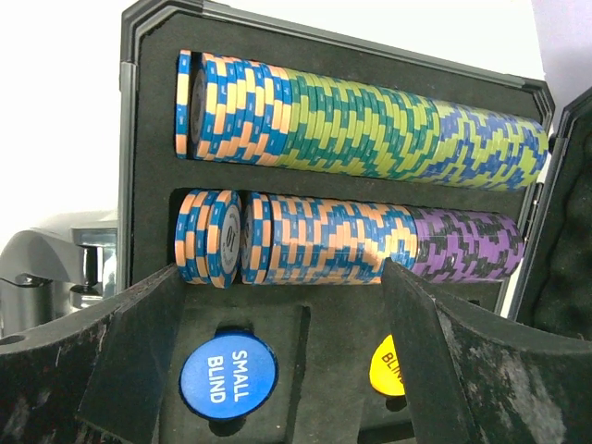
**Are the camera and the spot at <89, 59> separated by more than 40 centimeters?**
no

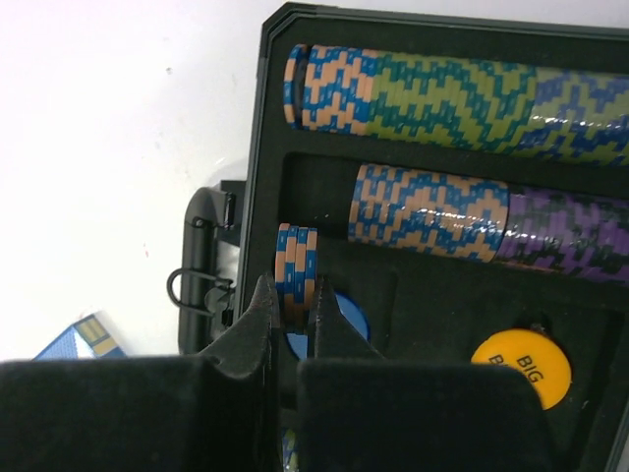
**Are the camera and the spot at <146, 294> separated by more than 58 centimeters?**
no

